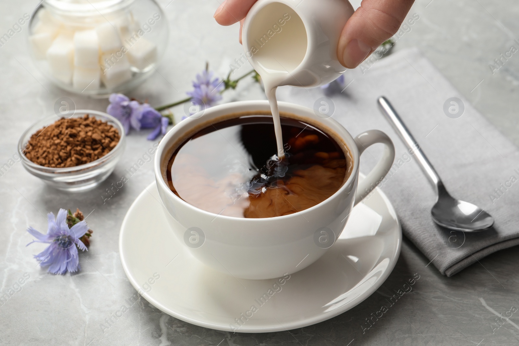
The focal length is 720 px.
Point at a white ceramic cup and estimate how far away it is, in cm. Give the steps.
Pixel: (266, 233)
Opposite edges: (171, 225), (389, 169)
Span in pixels = √((389 - 171)² + (225 - 169)²) = 225 px
True span ≈ 11.3 cm
Distance from the camera = focal length × true span / span in pixels = 720 × 11.3 / 225 = 36.2 cm
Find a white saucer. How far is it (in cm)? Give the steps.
Pixel: (239, 296)
Opposite edges: (127, 274), (391, 269)
Span in pixels = √((391 - 127)² + (274 - 269)²) = 264 px
True span ≈ 13.9 cm
Distance from the camera = focal length × true span / span in pixels = 720 × 13.9 / 264 = 37.9 cm
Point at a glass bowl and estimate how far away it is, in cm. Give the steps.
Pixel: (81, 171)
Opposite edges: (22, 163), (123, 151)
Span in pixels = √((123 - 22)² + (163 - 151)²) = 102 px
True span ≈ 6.4 cm
Distance from the camera = focal length × true span / span in pixels = 720 × 6.4 / 102 = 45.2 cm
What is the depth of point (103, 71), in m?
0.528
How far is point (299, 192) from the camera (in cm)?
37.6
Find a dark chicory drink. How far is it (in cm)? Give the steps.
Pixel: (256, 168)
Opposite edges: (167, 171), (351, 165)
Span in pixels = √((351 - 167)² + (171 - 165)²) = 184 px
True span ≈ 10.1 cm
Distance from the camera = focal length × true span / span in pixels = 720 × 10.1 / 184 = 39.5 cm
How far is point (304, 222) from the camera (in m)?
0.351
